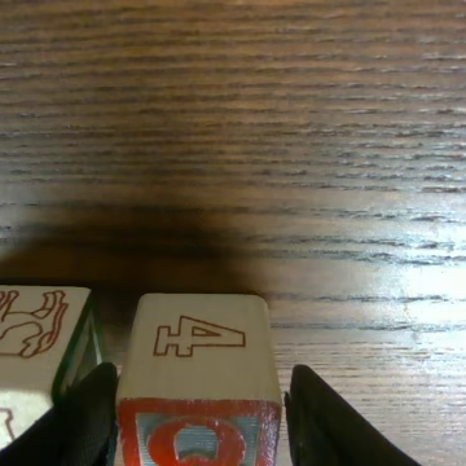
If I tell a helper to swap the brown drawing located at x=8, y=332 with the light-wood block located at x=198, y=394, in which direction would they carry the light-wood block located at x=198, y=394 across the image, right or left? Left.
Which of the light-wood block located at x=198, y=394 or the brown drawing located at x=8, y=332 could be slid right, as the camera sees it, without getting any closer to the other? The light-wood block.
